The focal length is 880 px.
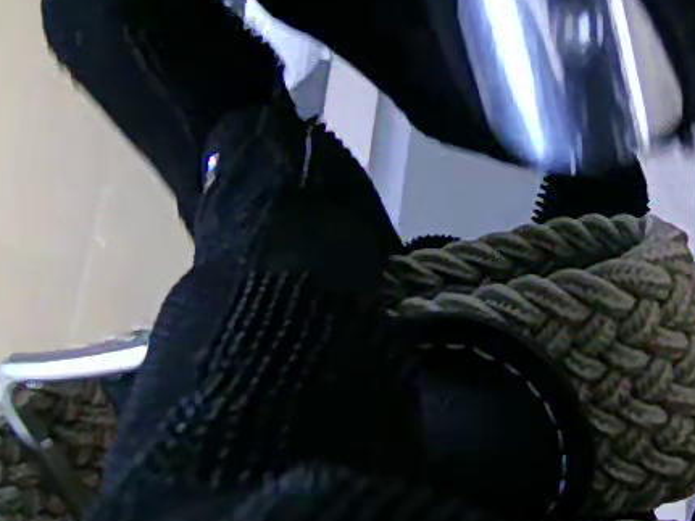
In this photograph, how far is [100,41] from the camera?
4.16 inches

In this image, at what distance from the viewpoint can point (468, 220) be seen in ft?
1.435

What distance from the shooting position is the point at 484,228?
0.437 m

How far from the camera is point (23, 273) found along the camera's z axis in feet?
1.460
